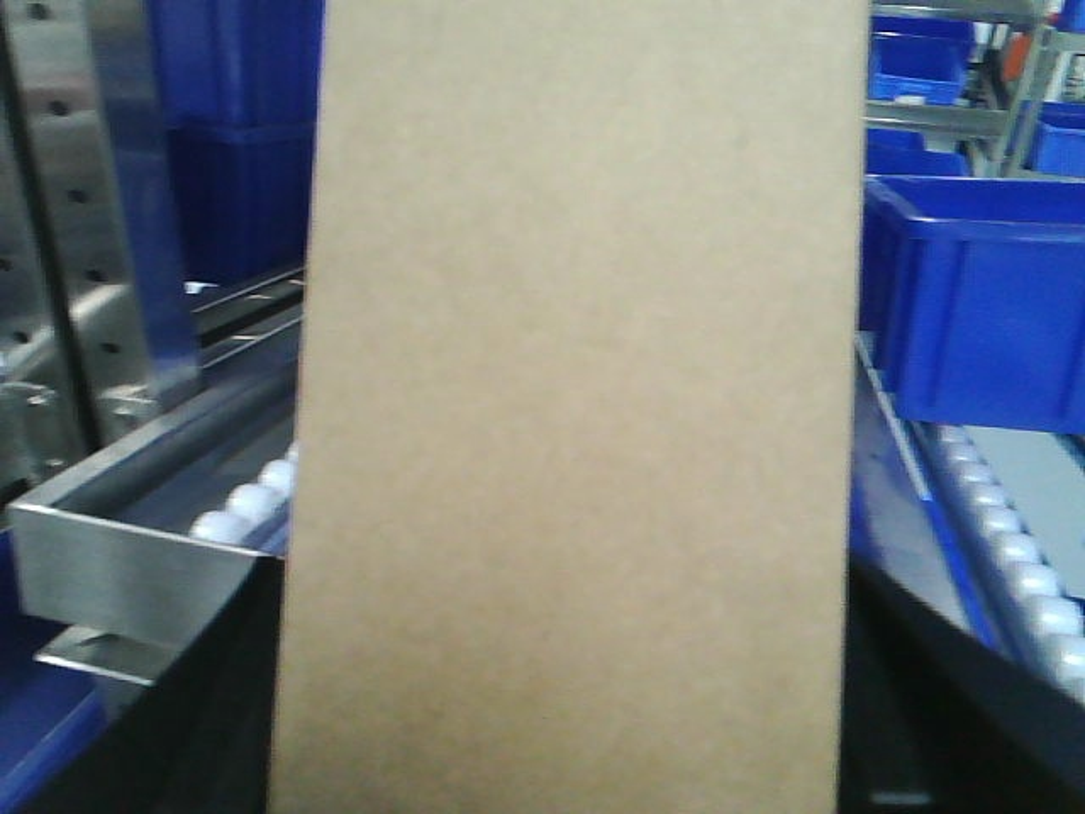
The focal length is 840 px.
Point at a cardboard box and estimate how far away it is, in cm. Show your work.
Position in the image: (577, 389)
Opposite edges: (299, 396), (849, 418)
Size in the image = √((849 - 299)² + (418 - 396)²) = 550 px
Actual size ≈ 5.5 cm
Distance from the camera = focal length · actual size / size in the image = 840 · 5.5 / 550 = 8.4 cm
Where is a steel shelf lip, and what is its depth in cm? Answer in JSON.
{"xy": [119, 570], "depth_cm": 43.4}
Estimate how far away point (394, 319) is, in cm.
8.5
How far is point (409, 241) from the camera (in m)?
0.084
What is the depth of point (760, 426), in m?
0.084
